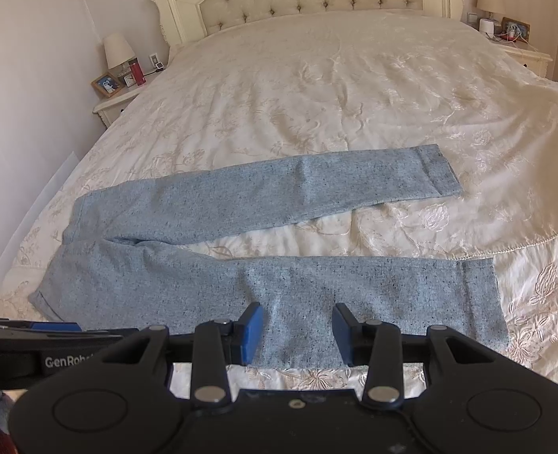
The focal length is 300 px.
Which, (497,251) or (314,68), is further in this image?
(314,68)

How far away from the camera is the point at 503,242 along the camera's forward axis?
359 mm

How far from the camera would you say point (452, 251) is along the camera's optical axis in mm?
385

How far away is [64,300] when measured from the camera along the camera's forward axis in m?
0.468

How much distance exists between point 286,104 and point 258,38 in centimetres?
81.0

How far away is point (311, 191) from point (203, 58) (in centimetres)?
121.2

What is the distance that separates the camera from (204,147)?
702 mm

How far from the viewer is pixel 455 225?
413 mm

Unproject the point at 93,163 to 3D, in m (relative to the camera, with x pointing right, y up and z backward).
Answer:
(-0.617, 0.216, -0.827)

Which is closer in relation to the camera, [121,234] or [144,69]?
[121,234]

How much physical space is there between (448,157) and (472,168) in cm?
5.5

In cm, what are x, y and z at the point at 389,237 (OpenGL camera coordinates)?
(16.6, -1.5, -42.3)

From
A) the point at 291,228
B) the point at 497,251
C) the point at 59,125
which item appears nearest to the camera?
the point at 497,251

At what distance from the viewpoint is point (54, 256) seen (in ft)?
1.853

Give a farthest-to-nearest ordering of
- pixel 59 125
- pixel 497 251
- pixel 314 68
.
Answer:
pixel 59 125, pixel 314 68, pixel 497 251

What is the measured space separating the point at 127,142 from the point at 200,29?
1.221 meters

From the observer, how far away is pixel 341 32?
115.0 cm

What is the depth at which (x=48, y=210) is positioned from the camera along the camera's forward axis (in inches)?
27.56

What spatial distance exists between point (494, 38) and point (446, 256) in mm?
1726

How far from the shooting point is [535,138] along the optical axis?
0.440 meters

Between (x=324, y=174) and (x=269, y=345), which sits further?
(x=324, y=174)

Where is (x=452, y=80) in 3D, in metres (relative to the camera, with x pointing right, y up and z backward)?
(0.527, 0.465, -0.720)

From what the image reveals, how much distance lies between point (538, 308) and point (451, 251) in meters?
0.164
